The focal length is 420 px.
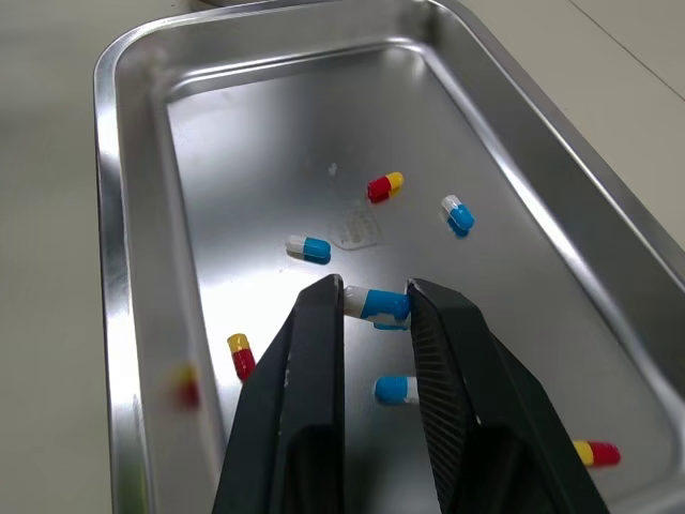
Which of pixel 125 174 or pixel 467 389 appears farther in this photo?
pixel 125 174

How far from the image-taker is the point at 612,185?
0.179m

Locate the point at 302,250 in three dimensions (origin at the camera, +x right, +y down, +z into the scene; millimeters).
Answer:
(-18, -4, 185)

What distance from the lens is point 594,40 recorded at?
0.978 feet

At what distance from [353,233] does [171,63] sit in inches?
5.69

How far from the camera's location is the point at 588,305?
0.181 m

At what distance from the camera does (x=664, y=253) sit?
16.1 centimetres

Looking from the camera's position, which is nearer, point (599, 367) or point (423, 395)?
point (423, 395)

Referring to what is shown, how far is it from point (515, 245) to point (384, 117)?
0.105 m

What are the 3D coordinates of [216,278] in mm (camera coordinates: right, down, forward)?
(-53, 9, 178)

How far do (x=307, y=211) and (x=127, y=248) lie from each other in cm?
8.2

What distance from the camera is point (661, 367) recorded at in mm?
161

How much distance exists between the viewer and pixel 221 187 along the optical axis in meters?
0.206

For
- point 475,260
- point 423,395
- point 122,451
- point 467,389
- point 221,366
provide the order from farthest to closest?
point 475,260 → point 221,366 → point 122,451 → point 423,395 → point 467,389

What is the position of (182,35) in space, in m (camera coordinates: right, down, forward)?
(-0.087, -0.122, 0.227)

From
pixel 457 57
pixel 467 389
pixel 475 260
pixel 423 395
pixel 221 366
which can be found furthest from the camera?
pixel 457 57

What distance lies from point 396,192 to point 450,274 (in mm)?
52

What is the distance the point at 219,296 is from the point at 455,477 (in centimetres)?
12.9

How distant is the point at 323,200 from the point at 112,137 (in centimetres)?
9.8

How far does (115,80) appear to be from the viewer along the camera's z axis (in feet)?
0.672

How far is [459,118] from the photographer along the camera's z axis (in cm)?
24.2

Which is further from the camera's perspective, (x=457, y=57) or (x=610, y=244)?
(x=457, y=57)

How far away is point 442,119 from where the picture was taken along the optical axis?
0.241m
